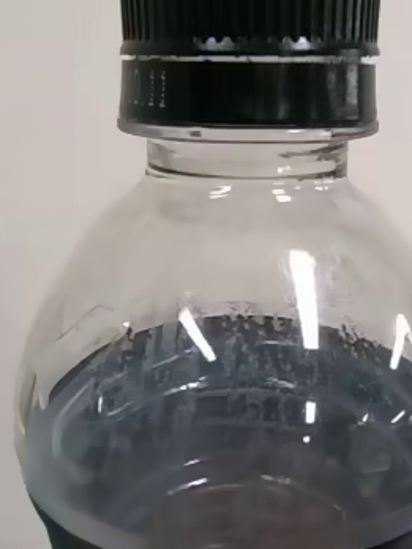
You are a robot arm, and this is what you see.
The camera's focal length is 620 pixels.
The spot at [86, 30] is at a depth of 30.0 cm.
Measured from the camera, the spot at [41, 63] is 29.7 cm away.
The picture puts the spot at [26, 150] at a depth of 30.2 cm.
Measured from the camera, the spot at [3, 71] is 29.2 cm away.
